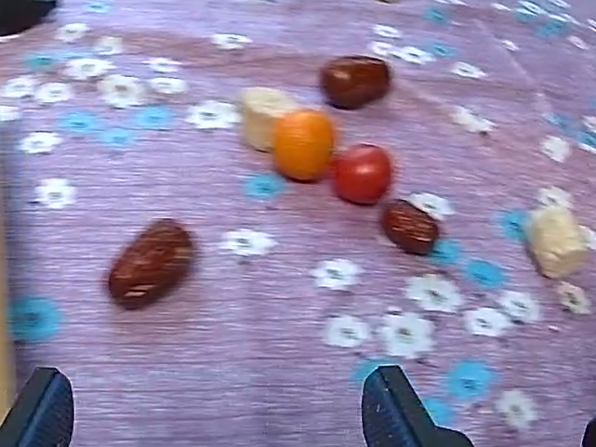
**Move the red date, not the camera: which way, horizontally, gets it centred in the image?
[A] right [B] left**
A

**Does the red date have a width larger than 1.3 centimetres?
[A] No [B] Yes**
B

